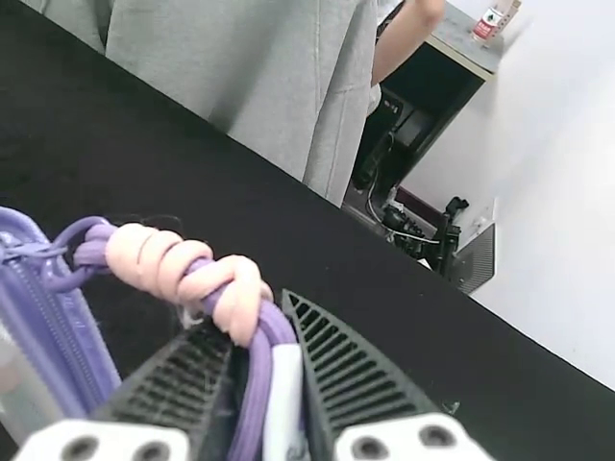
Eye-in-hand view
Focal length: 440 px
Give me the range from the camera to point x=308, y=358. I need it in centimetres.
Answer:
9.9 cm
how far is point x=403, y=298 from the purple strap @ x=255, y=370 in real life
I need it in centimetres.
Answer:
43.3 cm
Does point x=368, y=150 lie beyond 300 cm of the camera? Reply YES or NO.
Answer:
NO
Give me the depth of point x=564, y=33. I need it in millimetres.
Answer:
1445 mm
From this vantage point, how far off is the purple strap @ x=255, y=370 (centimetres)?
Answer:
10.0 cm
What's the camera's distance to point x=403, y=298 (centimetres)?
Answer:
51.0 cm
